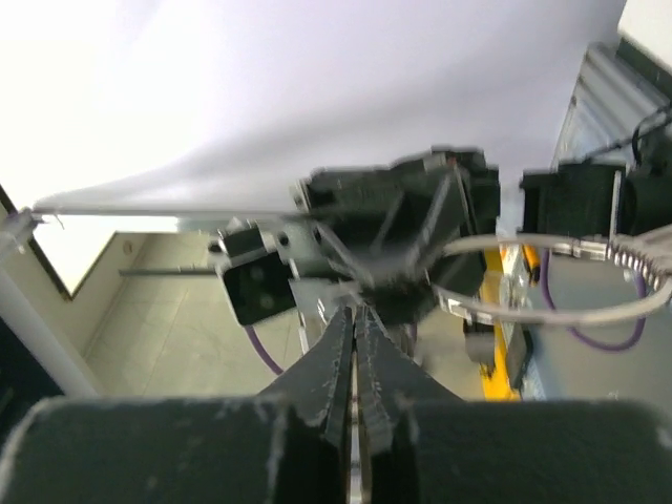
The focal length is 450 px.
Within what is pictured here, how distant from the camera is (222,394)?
8.973ft

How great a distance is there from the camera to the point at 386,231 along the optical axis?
18.5cm

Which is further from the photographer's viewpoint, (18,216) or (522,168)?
(18,216)

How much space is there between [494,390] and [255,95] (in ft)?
7.182

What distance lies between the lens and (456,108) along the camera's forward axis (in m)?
0.661

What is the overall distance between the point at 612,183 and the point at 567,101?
0.333 metres

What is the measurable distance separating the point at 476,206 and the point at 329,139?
451 mm

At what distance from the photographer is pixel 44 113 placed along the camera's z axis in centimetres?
72.1

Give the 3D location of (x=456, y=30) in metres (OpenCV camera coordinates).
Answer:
(0.158, -0.289, 0.585)

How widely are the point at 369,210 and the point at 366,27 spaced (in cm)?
46.7

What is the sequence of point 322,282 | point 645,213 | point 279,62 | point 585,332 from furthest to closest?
point 279,62
point 585,332
point 645,213
point 322,282

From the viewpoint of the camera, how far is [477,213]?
30.4 centimetres

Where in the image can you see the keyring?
(501, 242)

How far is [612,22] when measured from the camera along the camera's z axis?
55.7cm

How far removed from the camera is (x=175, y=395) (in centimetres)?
278.2

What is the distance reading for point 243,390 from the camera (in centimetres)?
273.0

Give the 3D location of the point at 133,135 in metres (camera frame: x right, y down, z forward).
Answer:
(-0.320, -0.184, 0.736)
